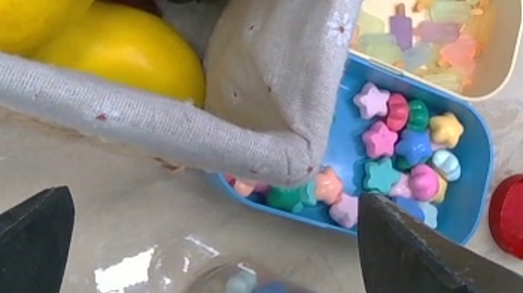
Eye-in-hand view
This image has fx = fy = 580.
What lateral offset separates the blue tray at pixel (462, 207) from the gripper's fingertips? 152 mm right, approximately.
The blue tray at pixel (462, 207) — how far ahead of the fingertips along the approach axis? I'd say 123 mm.
